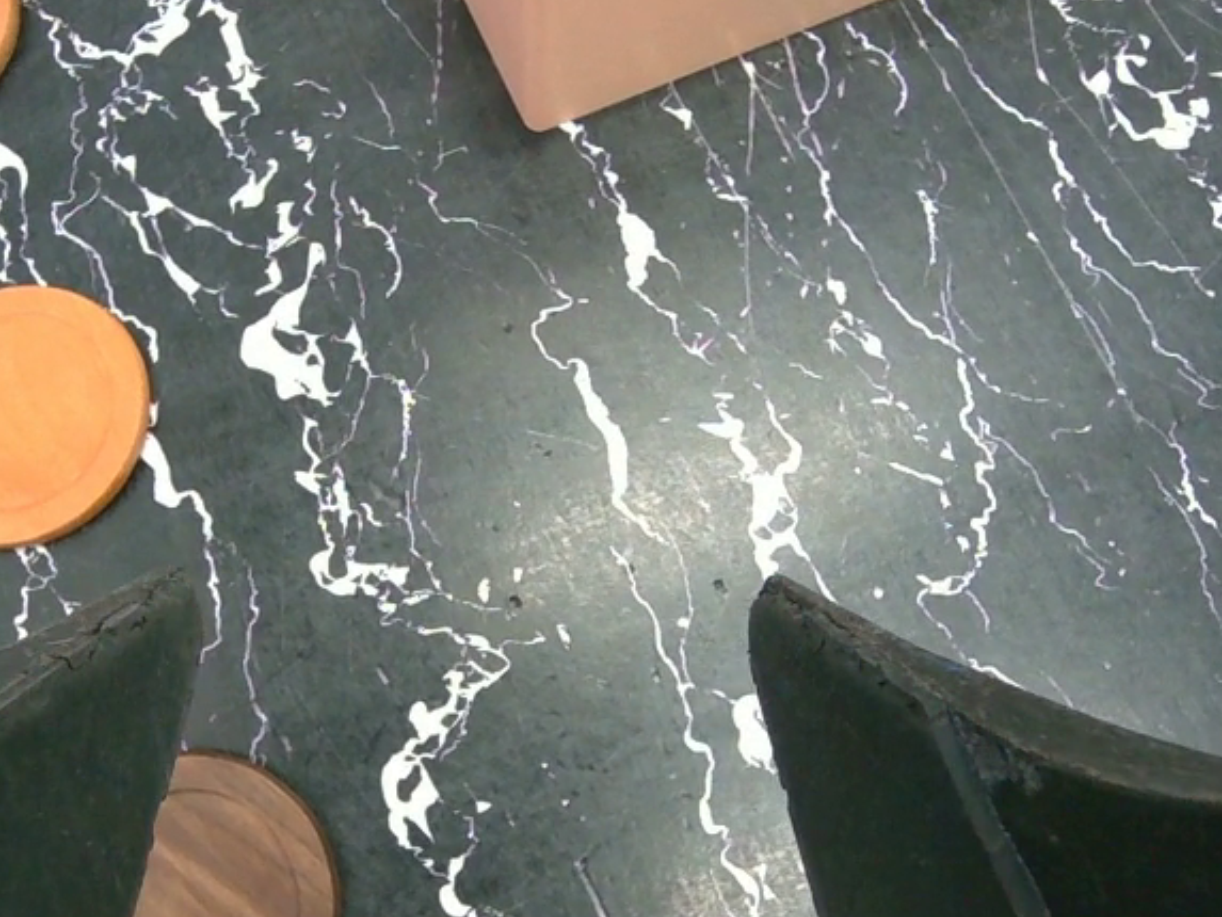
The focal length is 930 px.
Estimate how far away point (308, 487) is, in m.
0.30
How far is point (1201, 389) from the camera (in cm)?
29.4
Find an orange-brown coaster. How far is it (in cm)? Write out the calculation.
Location: (15, 416)
Endpoints: (15, 286), (15, 544)
Size in the image = 544 - 286 = 258 px
Physical size ≈ 8.9 cm
Depth = focal length · physical size / size in the image = 930 · 8.9 / 258 = 32.1 cm
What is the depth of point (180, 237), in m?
0.32
